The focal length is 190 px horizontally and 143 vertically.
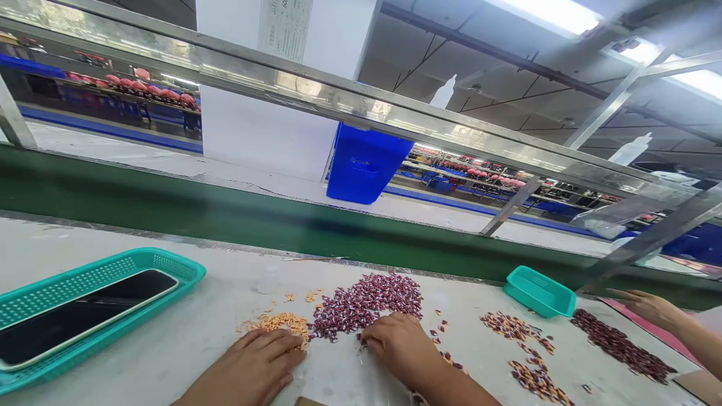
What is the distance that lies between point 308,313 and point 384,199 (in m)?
1.017

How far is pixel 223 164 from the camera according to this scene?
1.073 meters

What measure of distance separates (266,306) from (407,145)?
901 mm

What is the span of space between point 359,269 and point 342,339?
201 mm

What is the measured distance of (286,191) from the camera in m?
0.906

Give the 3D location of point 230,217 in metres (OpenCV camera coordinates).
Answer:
(-0.454, 0.068, 0.657)

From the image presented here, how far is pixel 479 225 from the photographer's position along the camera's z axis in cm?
122.7

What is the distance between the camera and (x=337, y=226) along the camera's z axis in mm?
730

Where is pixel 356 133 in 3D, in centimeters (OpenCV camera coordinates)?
(-1.8, -39.0, 84.1)

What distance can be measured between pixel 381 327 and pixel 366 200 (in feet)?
2.591

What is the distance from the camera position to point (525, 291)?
0.565 meters

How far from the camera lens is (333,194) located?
38.85 inches

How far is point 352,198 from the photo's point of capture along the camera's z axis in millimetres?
1012

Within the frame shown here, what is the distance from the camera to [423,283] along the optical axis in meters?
0.523

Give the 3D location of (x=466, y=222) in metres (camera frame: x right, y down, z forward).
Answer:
(0.652, 0.163, 1.204)

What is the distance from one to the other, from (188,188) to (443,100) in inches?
36.06

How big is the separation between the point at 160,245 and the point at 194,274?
0.529 ft

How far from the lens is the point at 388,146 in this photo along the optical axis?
0.890m
